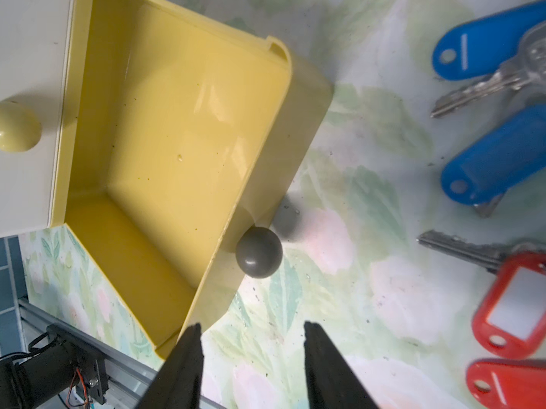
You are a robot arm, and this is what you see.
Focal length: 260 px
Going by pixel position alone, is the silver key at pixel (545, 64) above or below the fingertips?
Above.
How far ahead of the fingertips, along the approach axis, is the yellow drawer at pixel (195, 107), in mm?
152 mm.
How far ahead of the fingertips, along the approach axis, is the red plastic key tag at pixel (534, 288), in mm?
19 mm.
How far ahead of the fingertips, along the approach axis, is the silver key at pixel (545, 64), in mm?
49 mm.
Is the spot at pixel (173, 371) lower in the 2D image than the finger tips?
Yes.
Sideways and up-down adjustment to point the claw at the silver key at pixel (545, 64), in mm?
117 mm right, 83 mm up.
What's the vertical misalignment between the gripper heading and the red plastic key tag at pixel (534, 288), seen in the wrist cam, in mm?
3 mm up.
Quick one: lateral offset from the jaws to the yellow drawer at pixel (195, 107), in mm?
43 mm left.
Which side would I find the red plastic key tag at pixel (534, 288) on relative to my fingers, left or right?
Right.
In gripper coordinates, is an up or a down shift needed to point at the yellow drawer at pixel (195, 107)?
Up.
